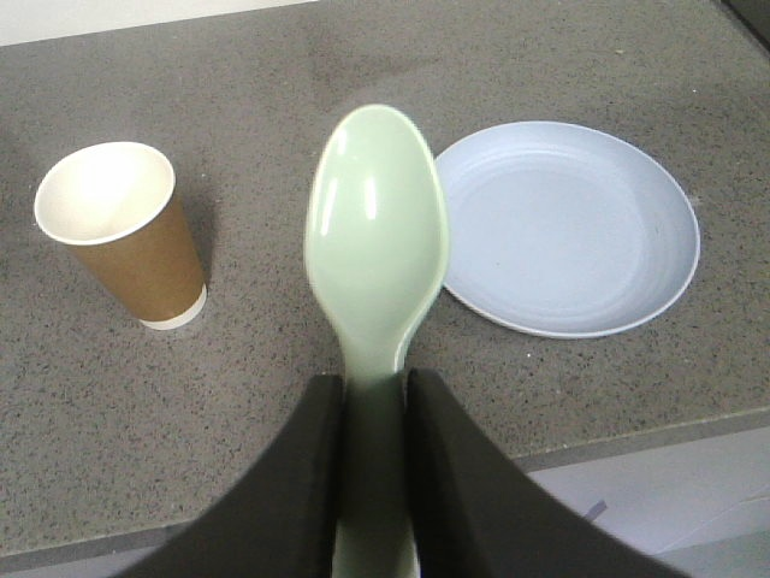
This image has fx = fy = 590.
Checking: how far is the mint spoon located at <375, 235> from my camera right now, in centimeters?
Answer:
13.2 cm
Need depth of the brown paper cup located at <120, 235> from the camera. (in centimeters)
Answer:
36.1 cm
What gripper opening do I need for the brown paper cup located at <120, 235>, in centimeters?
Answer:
8.0 cm
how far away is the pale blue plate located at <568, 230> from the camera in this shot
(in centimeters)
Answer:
49.5 cm
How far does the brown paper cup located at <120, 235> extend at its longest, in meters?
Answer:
0.137 m
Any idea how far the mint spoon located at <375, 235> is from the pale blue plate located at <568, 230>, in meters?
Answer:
0.399 m
